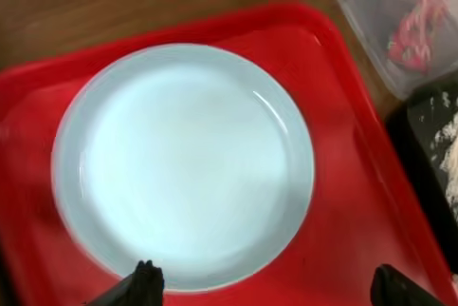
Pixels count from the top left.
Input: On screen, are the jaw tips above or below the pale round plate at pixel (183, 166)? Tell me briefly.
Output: The jaw tips appear below the pale round plate at pixel (183, 166) in the image.
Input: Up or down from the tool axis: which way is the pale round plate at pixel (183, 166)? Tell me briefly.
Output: Shift down.
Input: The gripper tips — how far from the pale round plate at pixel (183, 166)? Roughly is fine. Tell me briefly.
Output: Something like 16 cm.
